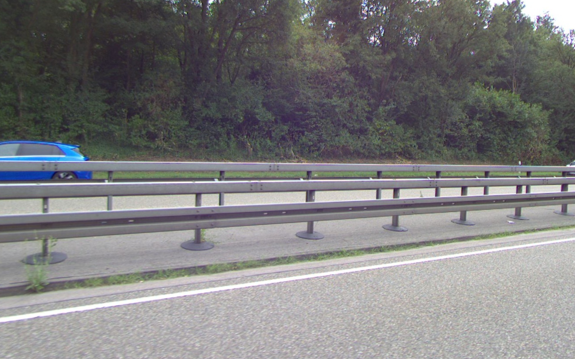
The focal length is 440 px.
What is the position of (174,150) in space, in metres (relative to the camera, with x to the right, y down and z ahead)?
(-6.24, -1.57, 24.11)

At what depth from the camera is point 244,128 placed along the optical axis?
26.2m

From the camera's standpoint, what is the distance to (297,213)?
7134 mm

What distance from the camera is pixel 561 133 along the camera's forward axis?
44.3 metres

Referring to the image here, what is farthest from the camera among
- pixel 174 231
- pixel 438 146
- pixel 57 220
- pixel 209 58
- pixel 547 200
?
pixel 438 146

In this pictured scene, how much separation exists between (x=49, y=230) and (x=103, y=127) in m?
19.8

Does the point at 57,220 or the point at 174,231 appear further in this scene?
the point at 174,231

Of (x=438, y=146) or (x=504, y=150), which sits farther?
(x=504, y=150)

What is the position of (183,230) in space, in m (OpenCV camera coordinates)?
(-1.69, 0.79, 7.19)

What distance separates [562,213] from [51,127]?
21443mm

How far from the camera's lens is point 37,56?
75.8 feet

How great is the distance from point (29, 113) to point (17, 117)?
52 cm

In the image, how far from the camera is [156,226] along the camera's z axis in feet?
19.9

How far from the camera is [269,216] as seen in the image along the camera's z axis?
22.6ft

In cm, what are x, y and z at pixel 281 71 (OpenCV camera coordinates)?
(-47, -856, 3541)

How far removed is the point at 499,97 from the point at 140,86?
29.5 m

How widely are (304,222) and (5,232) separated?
4.72 meters

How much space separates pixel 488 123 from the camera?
3689 cm

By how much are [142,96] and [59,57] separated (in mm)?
6023

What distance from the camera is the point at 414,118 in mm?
35604

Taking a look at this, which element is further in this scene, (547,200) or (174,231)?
(547,200)

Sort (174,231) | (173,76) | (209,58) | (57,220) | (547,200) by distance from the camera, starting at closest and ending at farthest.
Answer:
(57,220) < (174,231) < (547,200) < (173,76) < (209,58)

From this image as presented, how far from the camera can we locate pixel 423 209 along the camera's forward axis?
8518mm
